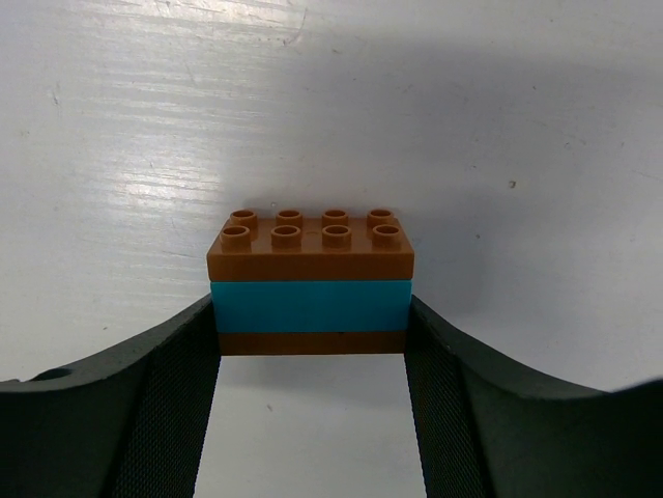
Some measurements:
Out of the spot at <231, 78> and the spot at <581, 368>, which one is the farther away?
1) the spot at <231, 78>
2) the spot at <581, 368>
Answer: 2
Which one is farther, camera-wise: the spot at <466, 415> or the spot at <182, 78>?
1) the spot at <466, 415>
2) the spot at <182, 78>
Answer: 2
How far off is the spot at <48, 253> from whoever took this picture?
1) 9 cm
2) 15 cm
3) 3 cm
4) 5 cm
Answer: 2
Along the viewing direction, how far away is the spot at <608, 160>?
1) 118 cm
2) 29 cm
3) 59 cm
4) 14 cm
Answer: 4
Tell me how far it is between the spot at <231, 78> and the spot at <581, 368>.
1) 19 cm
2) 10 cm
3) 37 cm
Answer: 1
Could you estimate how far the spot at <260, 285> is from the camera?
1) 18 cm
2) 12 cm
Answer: 2
